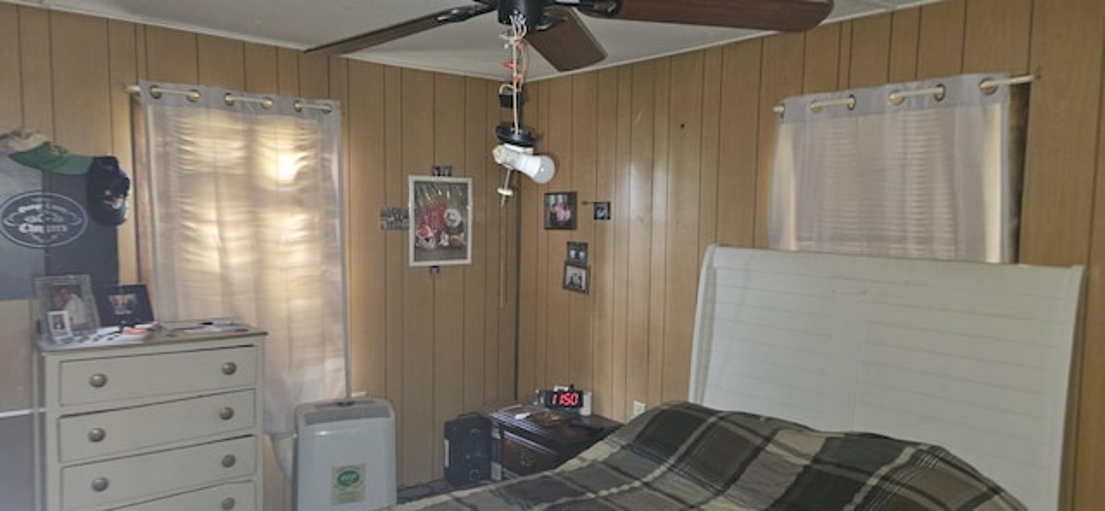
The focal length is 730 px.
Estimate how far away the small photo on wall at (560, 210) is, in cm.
389.3
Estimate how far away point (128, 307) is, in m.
2.891
